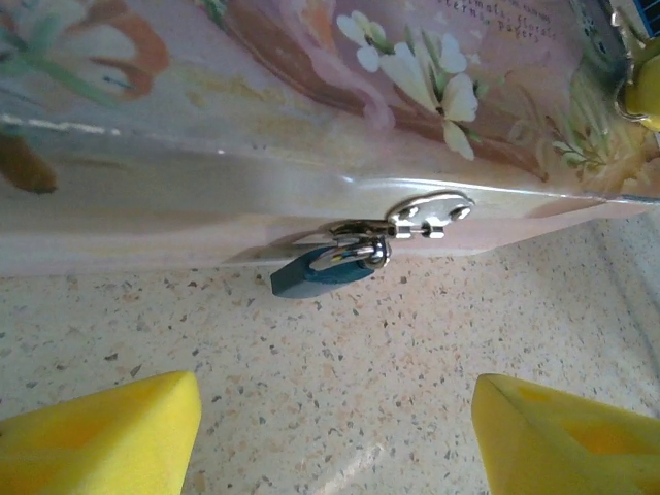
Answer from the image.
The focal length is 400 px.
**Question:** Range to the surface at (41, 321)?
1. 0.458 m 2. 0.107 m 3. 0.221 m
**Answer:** 2

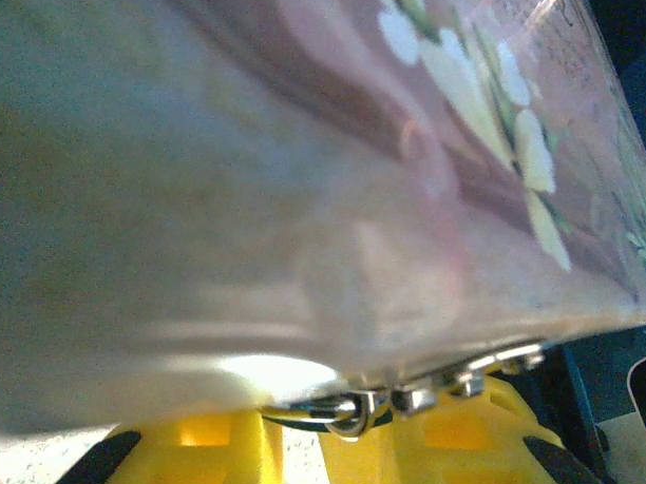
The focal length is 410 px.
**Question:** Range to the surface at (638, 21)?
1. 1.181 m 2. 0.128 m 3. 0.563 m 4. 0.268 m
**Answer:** 3

